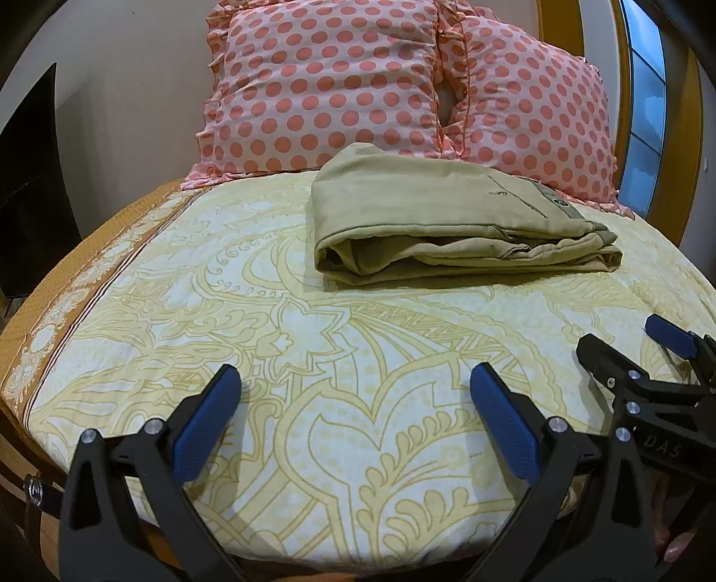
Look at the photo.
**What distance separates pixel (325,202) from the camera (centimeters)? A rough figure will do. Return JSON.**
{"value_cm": 20}

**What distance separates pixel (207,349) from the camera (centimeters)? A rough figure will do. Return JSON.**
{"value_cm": 13}

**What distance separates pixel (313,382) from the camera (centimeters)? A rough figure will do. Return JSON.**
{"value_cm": 11}

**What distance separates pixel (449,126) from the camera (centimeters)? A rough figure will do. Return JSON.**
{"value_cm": 44}

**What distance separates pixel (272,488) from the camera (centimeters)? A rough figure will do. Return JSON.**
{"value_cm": 8}

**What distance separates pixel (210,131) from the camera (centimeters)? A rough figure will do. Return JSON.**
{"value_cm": 41}

